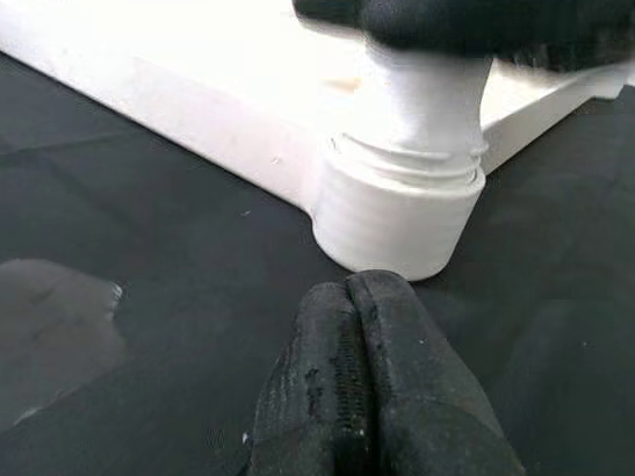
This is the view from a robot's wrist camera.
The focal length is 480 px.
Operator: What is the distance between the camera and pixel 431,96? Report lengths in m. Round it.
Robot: The depth is 0.14 meters.
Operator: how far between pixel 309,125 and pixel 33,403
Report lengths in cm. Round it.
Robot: Roughly 13 centimeters.
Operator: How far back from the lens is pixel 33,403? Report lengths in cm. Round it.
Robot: About 11 centimeters from the camera.
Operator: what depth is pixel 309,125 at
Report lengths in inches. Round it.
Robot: 7 inches from the camera.
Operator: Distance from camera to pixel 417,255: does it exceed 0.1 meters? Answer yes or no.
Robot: yes
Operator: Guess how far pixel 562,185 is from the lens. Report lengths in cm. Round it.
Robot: Its depth is about 28 centimeters.
